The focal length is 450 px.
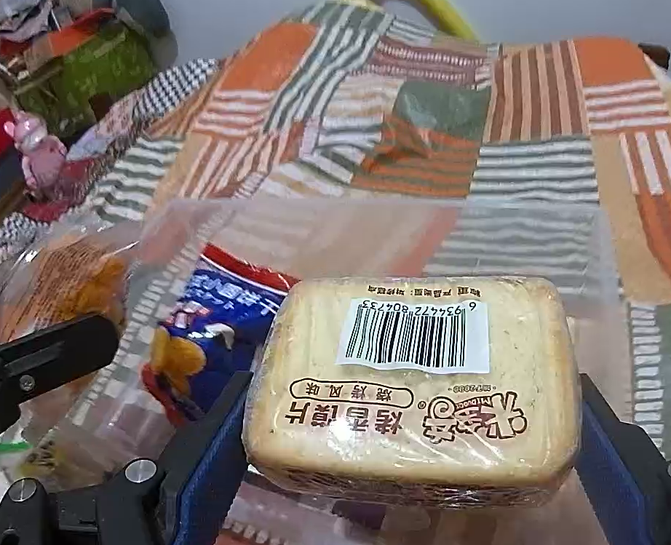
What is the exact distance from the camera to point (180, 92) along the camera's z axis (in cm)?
94.5

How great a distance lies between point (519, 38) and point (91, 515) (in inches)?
62.17

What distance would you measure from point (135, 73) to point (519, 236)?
5.549 ft

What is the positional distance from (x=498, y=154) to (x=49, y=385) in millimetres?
447

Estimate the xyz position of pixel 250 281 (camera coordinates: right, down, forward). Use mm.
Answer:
(-46, 5, 239)

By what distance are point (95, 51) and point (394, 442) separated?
1712mm

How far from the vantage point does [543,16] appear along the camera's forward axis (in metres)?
1.169

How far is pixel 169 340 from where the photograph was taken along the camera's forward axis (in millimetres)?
208

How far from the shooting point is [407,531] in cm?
16.2

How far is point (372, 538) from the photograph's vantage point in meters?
0.165

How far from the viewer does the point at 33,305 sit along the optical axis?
135 mm

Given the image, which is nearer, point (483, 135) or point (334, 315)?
point (334, 315)

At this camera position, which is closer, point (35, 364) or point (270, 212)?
point (35, 364)

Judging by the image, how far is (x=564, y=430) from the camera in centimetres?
7.8

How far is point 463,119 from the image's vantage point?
0.483m

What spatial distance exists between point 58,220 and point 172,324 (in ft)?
2.532

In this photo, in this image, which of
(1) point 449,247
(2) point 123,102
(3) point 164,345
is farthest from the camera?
(2) point 123,102

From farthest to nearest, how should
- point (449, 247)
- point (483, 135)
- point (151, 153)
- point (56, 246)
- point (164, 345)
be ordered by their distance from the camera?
1. point (151, 153)
2. point (483, 135)
3. point (449, 247)
4. point (164, 345)
5. point (56, 246)

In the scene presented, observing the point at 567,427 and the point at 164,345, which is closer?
the point at 567,427

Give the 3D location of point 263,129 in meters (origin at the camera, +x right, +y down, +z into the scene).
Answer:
(-0.099, -0.187, 0.569)

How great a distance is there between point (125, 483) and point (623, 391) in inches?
7.84

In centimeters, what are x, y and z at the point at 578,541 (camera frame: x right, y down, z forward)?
(9.1, 10.9, 13.6)

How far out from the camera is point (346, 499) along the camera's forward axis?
100mm
